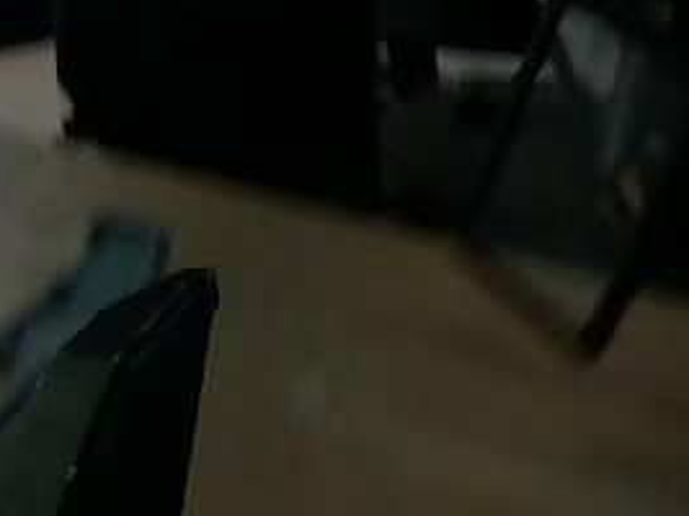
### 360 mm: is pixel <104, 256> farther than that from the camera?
Yep

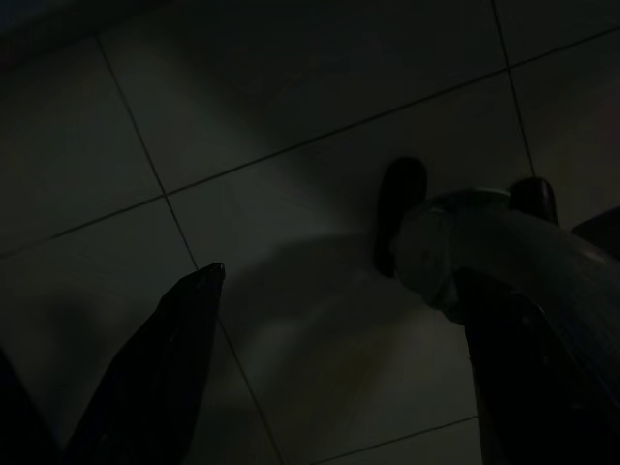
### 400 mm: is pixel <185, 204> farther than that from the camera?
Yep

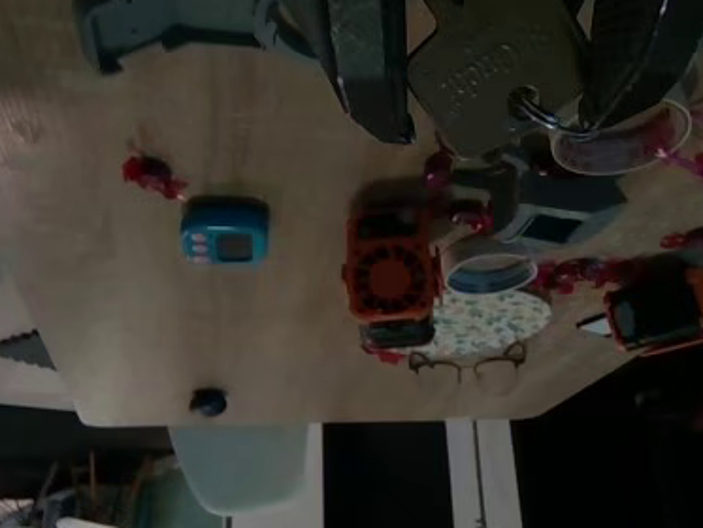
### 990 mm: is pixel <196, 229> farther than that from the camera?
Nope

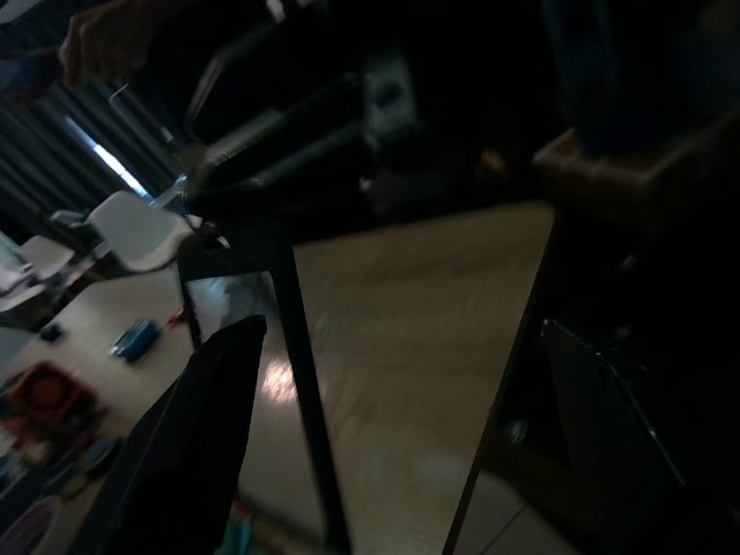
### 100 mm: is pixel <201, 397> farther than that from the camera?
Nope

